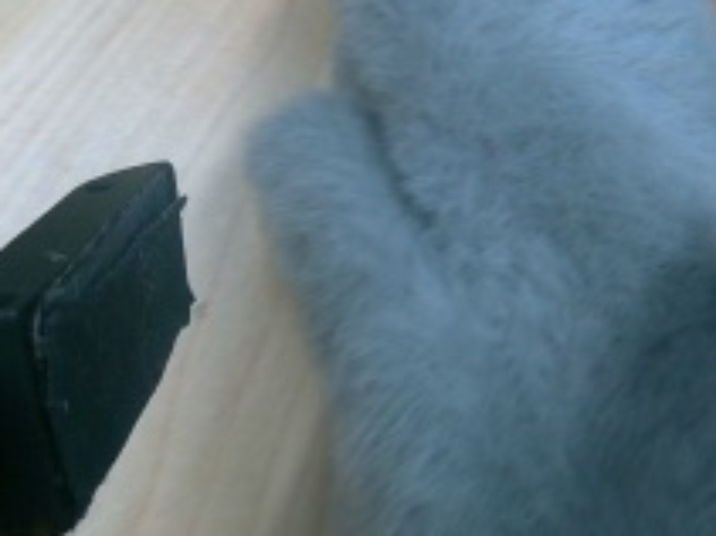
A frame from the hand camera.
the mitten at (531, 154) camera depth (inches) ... 4.4
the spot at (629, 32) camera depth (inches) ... 4.5
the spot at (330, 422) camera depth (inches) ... 6.2
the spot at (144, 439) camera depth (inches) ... 6.0
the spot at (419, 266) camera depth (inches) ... 4.9
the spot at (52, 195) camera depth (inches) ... 6.7
